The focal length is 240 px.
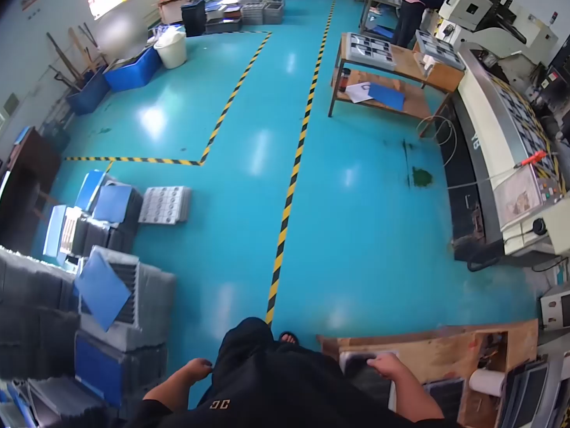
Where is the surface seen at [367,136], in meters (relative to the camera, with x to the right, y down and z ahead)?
(0.644, -0.621, 1.759)

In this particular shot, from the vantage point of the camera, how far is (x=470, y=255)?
1.071m

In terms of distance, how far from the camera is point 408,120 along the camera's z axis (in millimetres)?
1740

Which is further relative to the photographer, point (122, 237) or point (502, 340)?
point (122, 237)

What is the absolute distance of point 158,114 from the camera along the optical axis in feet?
5.949

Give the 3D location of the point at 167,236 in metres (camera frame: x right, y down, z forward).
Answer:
(-0.747, 0.139, 1.385)

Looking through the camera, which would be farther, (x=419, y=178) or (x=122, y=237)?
(x=419, y=178)

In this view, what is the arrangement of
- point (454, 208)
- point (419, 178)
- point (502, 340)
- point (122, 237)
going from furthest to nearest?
point (419, 178)
point (454, 208)
point (122, 237)
point (502, 340)

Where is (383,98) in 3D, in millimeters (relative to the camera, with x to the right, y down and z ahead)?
(749, -914, 1609)

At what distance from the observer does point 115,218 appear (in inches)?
46.72

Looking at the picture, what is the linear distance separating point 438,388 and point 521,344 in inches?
15.21

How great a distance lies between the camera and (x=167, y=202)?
139.3 cm

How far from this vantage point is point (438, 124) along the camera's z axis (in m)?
1.685

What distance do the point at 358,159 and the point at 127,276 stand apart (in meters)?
1.629

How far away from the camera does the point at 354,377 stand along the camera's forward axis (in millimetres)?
601

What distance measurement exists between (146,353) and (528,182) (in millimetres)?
1984

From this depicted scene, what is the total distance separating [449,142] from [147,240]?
7.550 ft

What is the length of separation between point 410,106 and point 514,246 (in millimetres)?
1417

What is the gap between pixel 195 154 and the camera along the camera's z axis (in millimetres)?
1656

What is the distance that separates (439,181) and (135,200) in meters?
2.200

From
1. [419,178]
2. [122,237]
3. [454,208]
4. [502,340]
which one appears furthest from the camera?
[419,178]

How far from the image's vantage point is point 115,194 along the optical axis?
1.222 metres

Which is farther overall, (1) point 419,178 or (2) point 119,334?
(1) point 419,178
